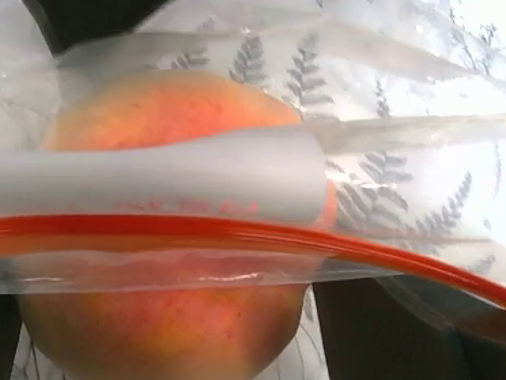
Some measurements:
claw tip to the peach distance - 4 centimeters
